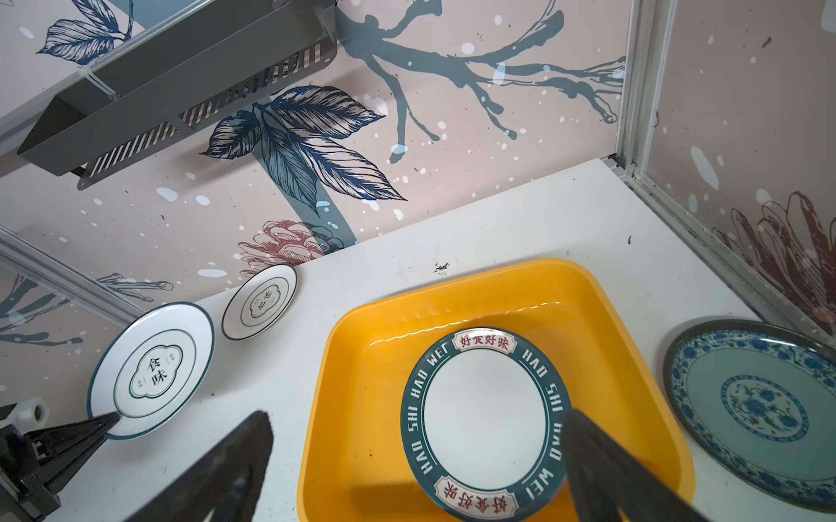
fingers closest to the blue-green patterned plate at pixel [750, 377] or the lettered-rim plate at pixel [512, 503]: The lettered-rim plate
